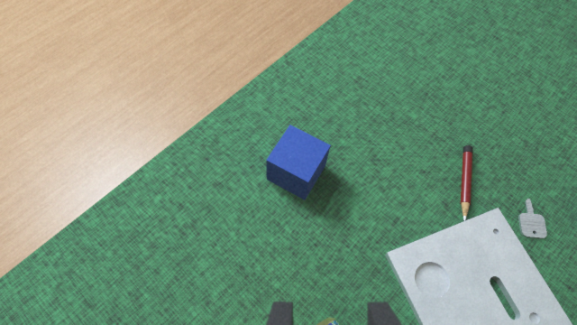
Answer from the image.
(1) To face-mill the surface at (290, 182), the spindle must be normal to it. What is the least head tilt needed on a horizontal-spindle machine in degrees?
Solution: 0
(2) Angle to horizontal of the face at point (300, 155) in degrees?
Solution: 0
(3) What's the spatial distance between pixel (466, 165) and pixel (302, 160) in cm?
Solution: 20
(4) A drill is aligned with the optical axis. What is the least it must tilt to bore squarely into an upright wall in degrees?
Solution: 64
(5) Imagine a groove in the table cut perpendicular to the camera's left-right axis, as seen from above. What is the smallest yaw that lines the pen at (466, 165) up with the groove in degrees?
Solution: 8
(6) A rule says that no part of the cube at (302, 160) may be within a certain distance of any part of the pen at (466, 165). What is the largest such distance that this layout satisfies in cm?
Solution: 16
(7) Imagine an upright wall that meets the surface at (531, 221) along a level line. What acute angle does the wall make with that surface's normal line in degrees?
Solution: 0
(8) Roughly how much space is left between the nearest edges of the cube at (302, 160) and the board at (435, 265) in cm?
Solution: 10
